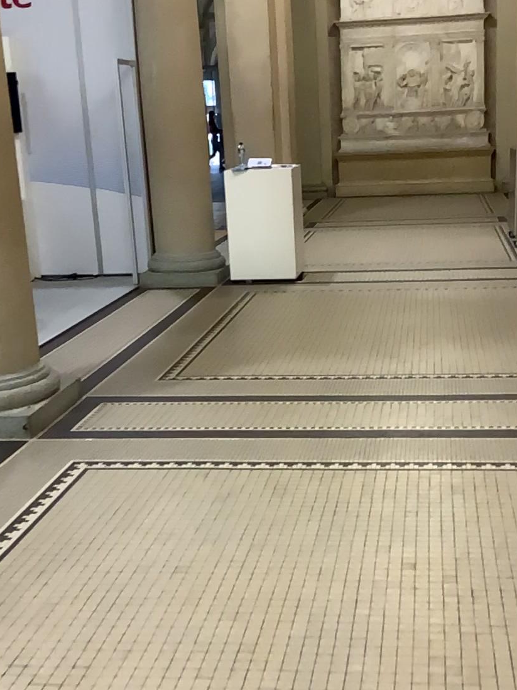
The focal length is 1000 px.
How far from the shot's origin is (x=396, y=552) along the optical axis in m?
3.37

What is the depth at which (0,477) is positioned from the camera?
4.30 m

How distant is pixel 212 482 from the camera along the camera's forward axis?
13.6 ft

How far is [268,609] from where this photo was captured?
304 centimetres

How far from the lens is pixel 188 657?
110 inches

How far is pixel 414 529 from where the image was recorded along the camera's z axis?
3.55 meters

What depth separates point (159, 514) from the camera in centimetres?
383

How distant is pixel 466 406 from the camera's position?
468 centimetres
